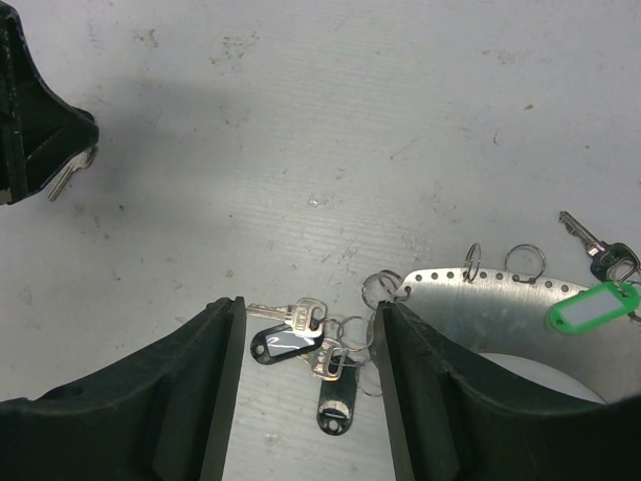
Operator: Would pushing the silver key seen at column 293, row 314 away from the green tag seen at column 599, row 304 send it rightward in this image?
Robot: no
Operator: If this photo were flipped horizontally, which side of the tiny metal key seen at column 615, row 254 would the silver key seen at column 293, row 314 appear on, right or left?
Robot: right
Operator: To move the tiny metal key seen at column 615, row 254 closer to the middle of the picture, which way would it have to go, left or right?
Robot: left
